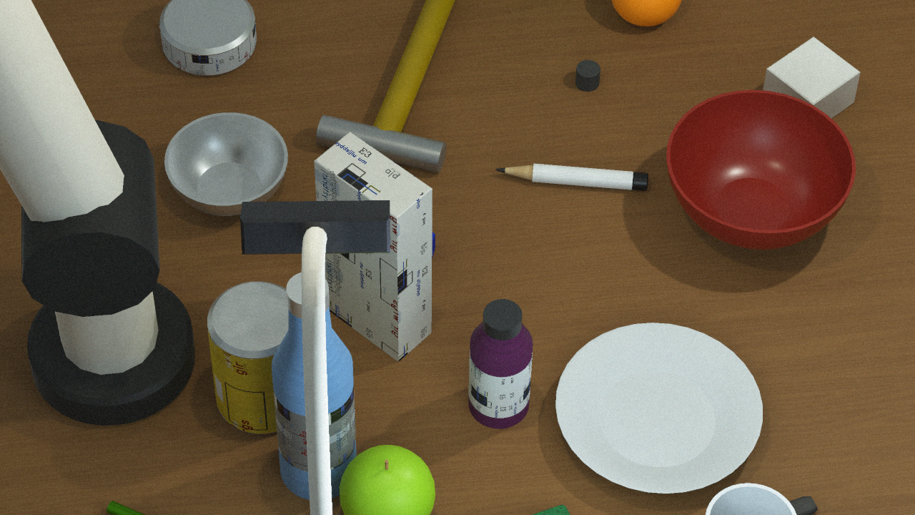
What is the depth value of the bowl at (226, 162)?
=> 2.03 m.
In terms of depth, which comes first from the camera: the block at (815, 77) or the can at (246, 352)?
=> The can is the nearer one.
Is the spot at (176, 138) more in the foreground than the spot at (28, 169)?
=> No
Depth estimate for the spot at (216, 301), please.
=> It's about 1.81 m away.
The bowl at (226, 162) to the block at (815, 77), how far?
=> Best guess: 0.52 m.
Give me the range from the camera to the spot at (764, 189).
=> The spot at (764, 189) sits about 2.02 m away.
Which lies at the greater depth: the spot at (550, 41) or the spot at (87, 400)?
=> It would be the spot at (550, 41).
